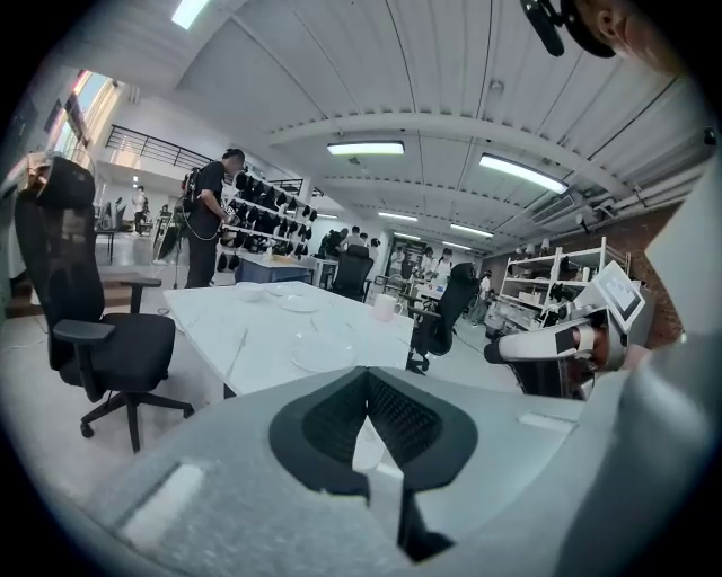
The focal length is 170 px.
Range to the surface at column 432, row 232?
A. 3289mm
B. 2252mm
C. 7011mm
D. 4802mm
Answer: D. 4802mm
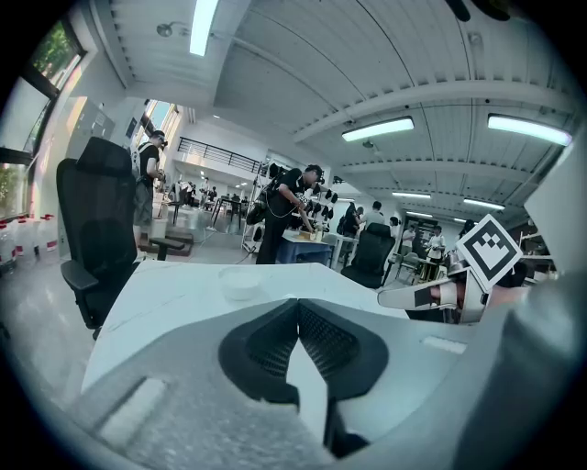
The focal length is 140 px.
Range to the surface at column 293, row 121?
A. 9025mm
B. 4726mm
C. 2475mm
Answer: C. 2475mm
